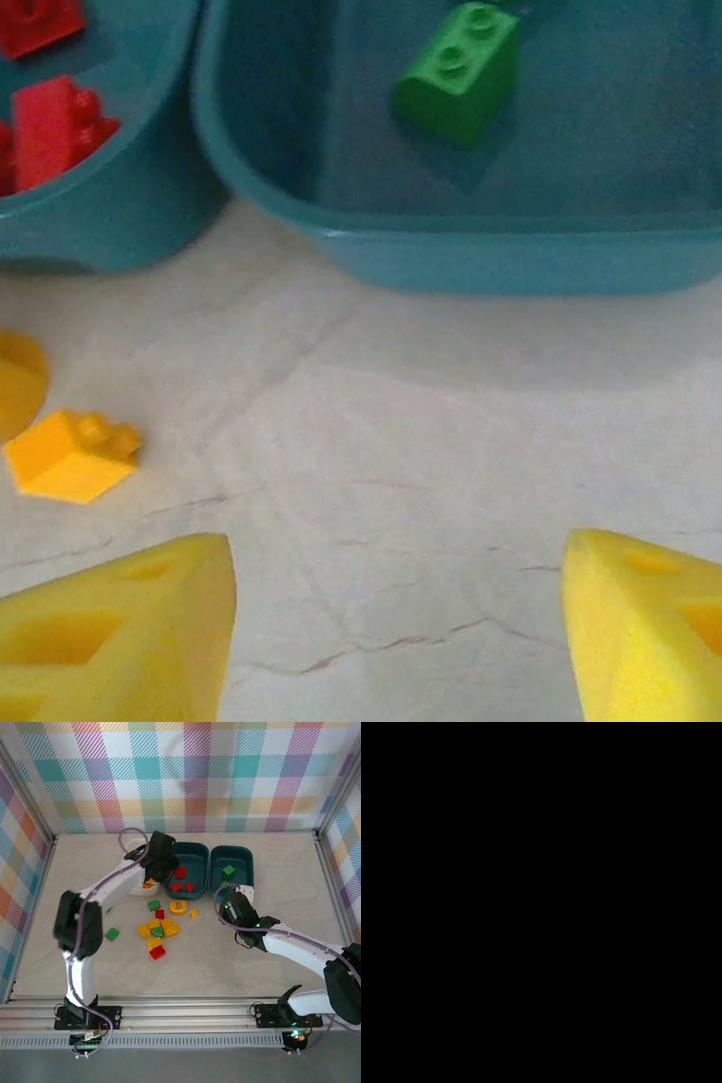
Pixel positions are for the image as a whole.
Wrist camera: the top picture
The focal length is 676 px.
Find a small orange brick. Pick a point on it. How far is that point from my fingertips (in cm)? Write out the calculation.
Where the fingertips would meet: pixel (395, 566), depth ~ 9.3 cm
Small orange brick: pixel (72, 452), depth ~ 17.7 cm
Forward = object depth - fingertip depth = 17.7 - 9.3 = 8.4 cm
Right of the fingertips ~ -8.4 cm
Down from the fingertips ~ 0.2 cm
Total distance = sqrt(forward**2 + right**2 + down**2) = sqrt(8.4**2 + (-8.4)**2 + 0.2**2) = 11.9 cm
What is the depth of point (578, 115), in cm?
22.0
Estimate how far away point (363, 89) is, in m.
0.236
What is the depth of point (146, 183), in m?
0.182
